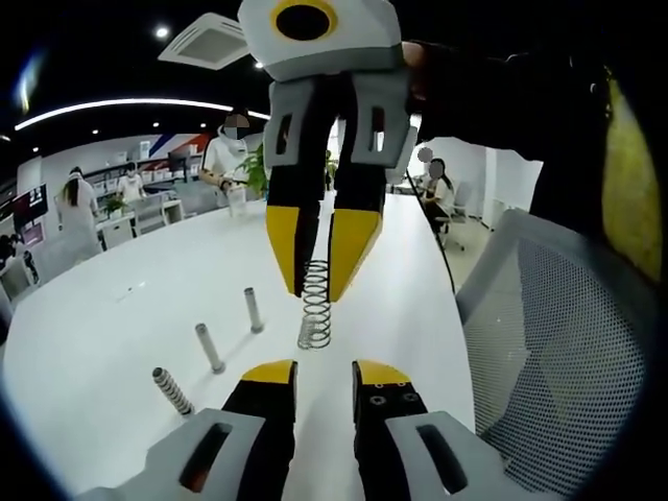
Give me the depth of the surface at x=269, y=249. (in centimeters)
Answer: 52.9 cm
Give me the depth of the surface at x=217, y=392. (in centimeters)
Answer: 16.2 cm
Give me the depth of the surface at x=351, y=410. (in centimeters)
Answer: 15.4 cm
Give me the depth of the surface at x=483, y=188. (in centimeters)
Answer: 378.9 cm
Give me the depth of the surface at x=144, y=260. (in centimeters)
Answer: 47.8 cm
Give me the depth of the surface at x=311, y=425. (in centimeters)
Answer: 14.1 cm
